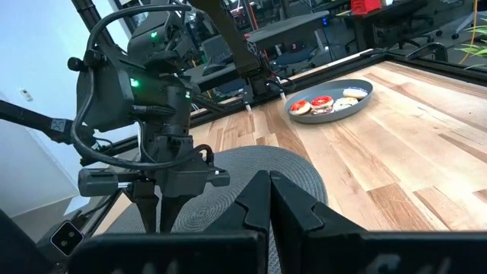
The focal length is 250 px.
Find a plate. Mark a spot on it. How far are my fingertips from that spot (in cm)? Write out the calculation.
Where the fingertips would meet: pixel (271, 180), depth ≈ 10.9 cm
Plate: pixel (330, 88), depth ≈ 63.2 cm
Forward = object depth - fingertip depth = 63.2 - 10.9 = 52.3 cm
Right of the fingertips ≈ 20.3 cm
Down from the fingertips ≈ -14.6 cm
Distance = √(forward² + right² + down²) = √(52.3² + 20.3² + (-14.6)²) = 58.0 cm
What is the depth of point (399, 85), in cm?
52.9
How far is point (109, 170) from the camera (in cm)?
27.1
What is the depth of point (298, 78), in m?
0.794
